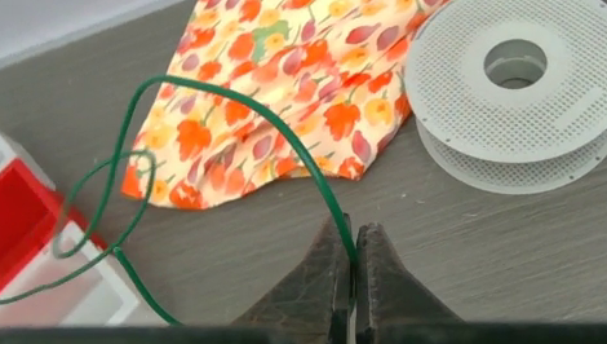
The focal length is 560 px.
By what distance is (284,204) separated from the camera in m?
0.573

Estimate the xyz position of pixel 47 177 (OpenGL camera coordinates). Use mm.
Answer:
(-300, -7, -698)

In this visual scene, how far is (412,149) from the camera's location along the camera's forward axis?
55.0 centimetres

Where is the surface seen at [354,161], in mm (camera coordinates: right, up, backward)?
(50, 11, -533)

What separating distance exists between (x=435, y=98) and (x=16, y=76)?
1.979ft

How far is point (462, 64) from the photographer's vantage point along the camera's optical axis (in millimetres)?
496

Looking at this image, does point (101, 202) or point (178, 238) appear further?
point (101, 202)

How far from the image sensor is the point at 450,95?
48.7 cm

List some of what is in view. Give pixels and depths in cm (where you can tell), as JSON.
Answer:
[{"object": "white reel", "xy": [575, 57], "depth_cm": 46.1}, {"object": "flowered cloth", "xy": [304, 44], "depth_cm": 59.8}, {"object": "green cable", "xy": [252, 106]}]

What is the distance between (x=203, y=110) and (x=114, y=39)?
0.245 metres

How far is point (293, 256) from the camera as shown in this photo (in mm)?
544

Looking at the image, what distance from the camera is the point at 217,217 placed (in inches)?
23.33

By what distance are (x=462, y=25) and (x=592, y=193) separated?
0.640 ft

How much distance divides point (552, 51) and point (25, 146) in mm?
630

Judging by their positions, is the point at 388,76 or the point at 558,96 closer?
the point at 558,96

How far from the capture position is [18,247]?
26.00 inches

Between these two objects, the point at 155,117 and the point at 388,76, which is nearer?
the point at 388,76

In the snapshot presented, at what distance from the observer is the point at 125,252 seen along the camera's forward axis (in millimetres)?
608
